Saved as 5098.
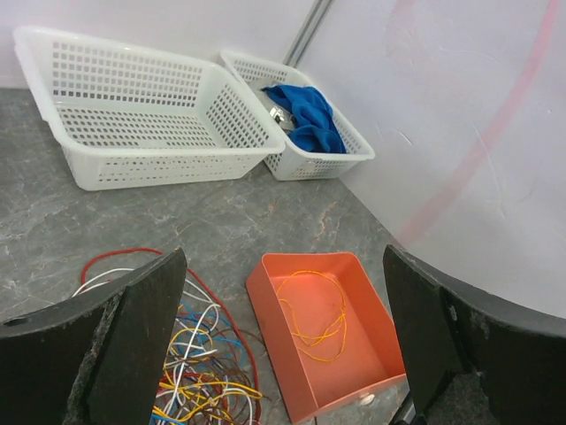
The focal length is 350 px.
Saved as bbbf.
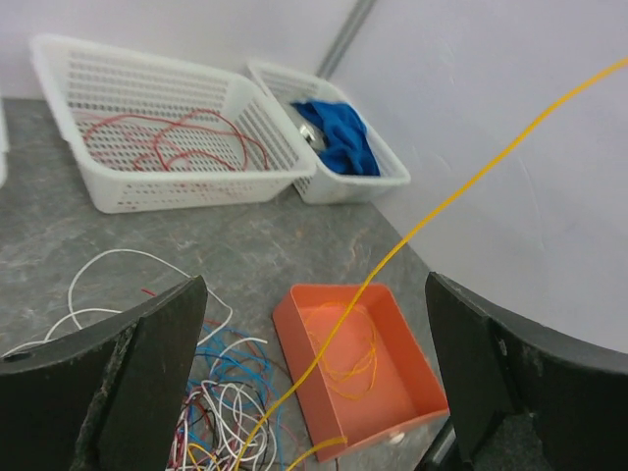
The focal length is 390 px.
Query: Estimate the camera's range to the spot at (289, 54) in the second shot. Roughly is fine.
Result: 82cm.
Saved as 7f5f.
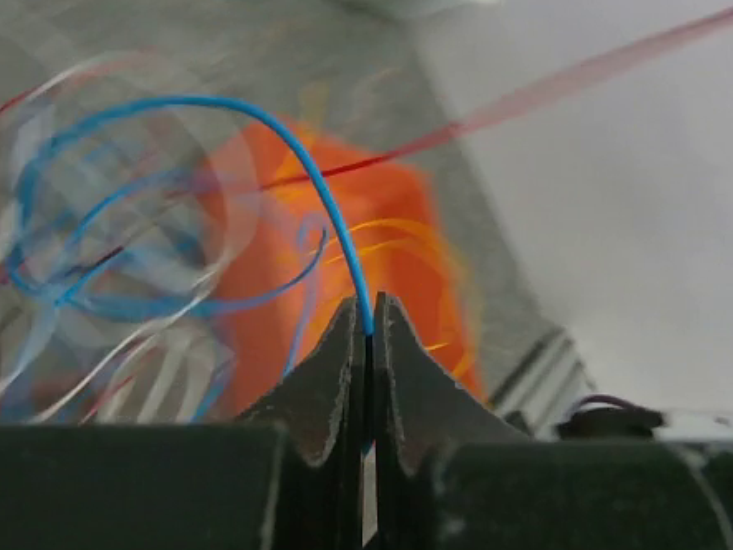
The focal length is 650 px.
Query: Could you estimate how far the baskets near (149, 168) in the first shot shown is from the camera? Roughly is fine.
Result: 47cm.
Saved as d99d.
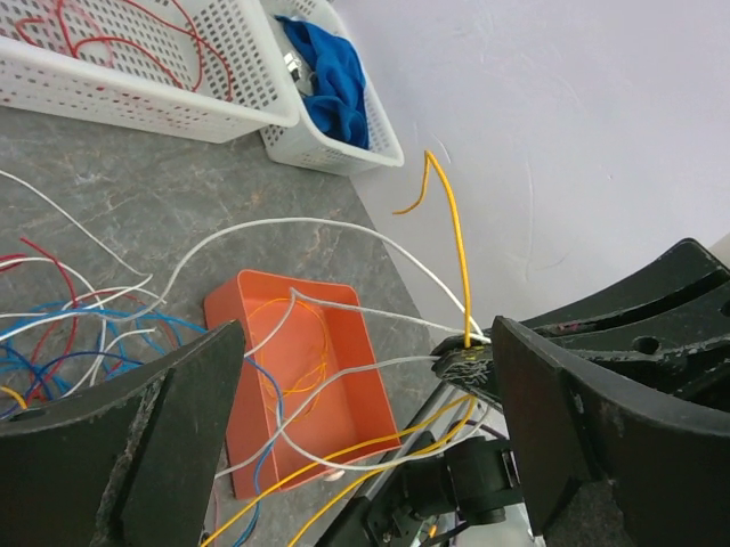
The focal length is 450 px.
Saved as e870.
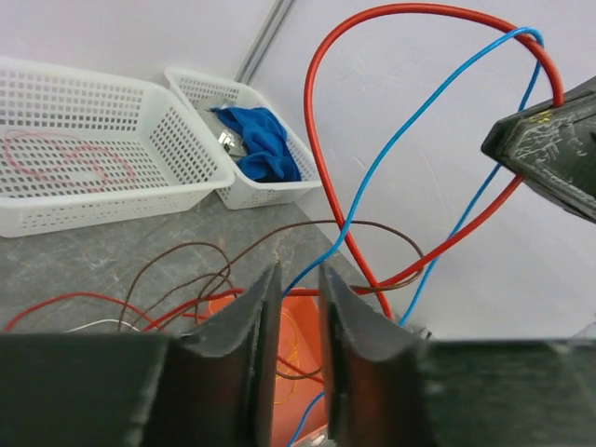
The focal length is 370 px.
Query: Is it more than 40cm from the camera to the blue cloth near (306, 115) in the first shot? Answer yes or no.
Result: Yes.
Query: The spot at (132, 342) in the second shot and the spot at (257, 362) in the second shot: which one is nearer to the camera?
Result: The spot at (132, 342) in the second shot.
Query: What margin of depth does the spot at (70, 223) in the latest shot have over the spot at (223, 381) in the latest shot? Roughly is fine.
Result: 42cm.
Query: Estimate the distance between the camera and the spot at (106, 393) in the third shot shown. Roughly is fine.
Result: 32cm.
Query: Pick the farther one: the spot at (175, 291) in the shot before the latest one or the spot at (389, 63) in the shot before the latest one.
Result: The spot at (389, 63) in the shot before the latest one.
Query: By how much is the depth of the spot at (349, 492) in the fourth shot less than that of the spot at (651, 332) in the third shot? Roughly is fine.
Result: 24cm.
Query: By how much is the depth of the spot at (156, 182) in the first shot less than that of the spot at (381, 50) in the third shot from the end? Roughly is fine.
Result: 16cm.
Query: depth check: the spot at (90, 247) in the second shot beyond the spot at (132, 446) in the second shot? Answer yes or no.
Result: Yes.
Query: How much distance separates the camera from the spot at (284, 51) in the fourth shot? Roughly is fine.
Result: 63cm.
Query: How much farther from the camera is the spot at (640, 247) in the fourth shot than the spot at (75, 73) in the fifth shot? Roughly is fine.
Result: 11cm.
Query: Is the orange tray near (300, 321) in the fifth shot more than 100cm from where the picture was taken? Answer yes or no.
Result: No.
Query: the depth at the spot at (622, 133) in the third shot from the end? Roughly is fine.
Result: 69cm.
